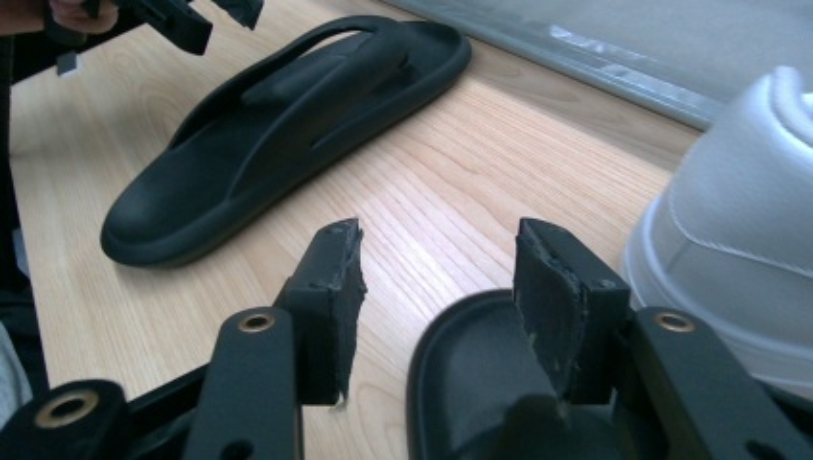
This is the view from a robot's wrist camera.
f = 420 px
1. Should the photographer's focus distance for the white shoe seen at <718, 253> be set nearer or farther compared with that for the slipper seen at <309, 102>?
nearer
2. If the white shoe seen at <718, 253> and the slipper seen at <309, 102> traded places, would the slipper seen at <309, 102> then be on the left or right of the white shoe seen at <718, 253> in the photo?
right
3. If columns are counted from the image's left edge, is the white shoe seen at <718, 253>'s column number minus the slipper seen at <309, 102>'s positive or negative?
positive
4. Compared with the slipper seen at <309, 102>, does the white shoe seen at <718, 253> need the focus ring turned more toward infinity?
no
